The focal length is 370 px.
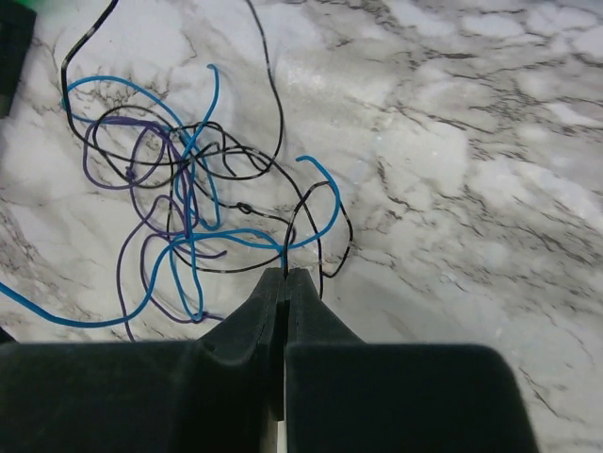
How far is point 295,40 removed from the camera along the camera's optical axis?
182 millimetres

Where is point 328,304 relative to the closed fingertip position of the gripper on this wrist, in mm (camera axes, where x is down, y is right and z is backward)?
(19, 19, -42)

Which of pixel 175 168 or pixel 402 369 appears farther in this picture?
pixel 175 168

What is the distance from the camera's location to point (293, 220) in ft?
0.63

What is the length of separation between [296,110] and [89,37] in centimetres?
14.7

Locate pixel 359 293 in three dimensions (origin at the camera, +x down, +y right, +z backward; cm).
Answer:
(3.2, 2.8, -18.5)

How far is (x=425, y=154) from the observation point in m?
0.17

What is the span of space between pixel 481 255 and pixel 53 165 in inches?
10.57

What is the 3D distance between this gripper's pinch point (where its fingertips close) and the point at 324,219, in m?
0.05

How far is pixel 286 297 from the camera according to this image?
10.8cm

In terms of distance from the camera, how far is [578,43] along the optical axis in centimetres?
14.4

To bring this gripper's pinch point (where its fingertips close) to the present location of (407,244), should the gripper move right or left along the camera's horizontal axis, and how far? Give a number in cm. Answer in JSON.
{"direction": "right", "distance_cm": 5.5}

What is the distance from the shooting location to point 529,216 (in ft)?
0.51

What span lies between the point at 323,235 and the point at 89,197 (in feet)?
0.53

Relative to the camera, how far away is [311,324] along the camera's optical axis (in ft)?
0.29

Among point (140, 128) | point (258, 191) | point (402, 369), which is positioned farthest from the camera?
point (140, 128)

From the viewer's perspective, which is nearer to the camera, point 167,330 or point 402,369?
point 402,369

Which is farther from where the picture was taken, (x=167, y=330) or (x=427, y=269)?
(x=167, y=330)

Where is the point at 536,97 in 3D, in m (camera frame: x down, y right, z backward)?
(-0.054, 0.096, -0.151)

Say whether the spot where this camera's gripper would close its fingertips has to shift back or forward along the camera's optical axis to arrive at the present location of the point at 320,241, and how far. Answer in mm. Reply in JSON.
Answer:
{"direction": "forward", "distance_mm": 40}

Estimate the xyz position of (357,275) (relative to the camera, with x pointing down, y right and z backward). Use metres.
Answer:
(0.023, 0.027, -0.184)

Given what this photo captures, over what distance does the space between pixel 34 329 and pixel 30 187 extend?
106 mm

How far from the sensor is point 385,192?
0.17 meters

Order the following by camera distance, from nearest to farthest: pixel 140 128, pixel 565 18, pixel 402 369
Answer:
1. pixel 402 369
2. pixel 565 18
3. pixel 140 128

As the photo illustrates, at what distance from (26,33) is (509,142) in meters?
0.29

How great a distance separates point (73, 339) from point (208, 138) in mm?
177

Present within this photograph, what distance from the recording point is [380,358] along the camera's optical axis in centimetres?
3.3
